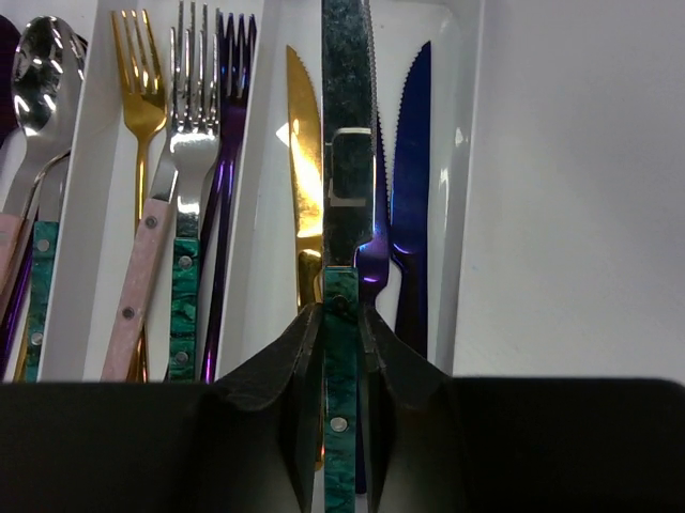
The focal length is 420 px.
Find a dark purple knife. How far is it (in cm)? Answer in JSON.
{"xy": [412, 144], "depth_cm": 21.5}
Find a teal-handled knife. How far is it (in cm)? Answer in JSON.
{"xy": [46, 227], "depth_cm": 20.5}
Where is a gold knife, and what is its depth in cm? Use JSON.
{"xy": [303, 109], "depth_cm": 21.8}
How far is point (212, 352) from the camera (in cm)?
20.8
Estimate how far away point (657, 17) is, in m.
0.220
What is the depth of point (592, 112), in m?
0.217
